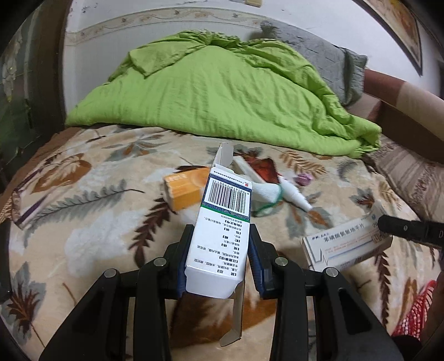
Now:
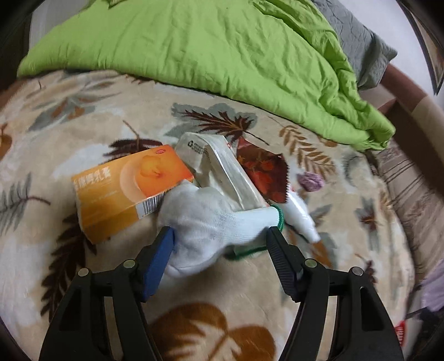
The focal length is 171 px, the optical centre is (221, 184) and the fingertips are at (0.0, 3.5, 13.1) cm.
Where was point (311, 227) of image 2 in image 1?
[304, 201]
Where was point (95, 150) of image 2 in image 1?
[168, 170]
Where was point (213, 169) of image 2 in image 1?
[237, 171]
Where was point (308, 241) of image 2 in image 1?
[304, 211]
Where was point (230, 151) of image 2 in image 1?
[245, 162]
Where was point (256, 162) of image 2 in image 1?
[259, 165]
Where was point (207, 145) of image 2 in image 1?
[232, 160]
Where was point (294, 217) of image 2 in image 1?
[290, 195]
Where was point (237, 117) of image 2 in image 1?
[249, 151]
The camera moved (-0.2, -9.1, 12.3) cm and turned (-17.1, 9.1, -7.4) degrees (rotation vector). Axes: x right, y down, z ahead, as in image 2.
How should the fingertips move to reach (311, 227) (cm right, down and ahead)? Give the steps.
Same point in image 1: (304, 201)
Lens distortion: large, but it mostly cancels out here
Without the rotation = (304, 201) rotated by (17.1, -9.1, 7.4) degrees = (273, 158)
Parallax in y = 158 - 227 = -69 px
Pixels from centre = 158 - 184 = -26 px
Depth = (focal length * move down - pixels from centre * move ahead) / parallax = (171 * (-9.1) - (-26) * 12.3) / (-69) = (-1556.1 - (-319.8)) / (-69) = -1236.3 / (-69) = 17.9 cm
Right of the camera ~ 10.8 cm
Down from the camera ~ 5.1 cm
Offset = (right, down, depth) - fingertips = (10.8, 5.1, 17.9) - (0.0, 3.5, 13.1) = (10.8, 1.6, 4.8) cm
Between the fingers? no
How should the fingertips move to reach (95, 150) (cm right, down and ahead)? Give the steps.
Same point in image 1: (168, 170)
Lens distortion: too large to triangulate
Depth by eye ~ 14.1 cm
Right of the camera ~ -13.2 cm
Down from the camera ~ -3.6 cm
Offset = (right, down, depth) - fingertips = (-13.2, -3.6, 14.1) - (0.0, 3.5, 13.1) = (-13.2, -7.1, 1.0) cm
Between the fingers? no
